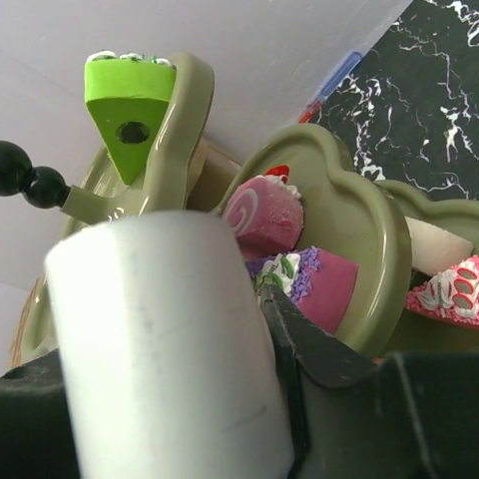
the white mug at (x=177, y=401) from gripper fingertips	8 cm
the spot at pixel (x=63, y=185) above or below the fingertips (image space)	above
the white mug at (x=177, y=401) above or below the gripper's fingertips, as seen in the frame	below
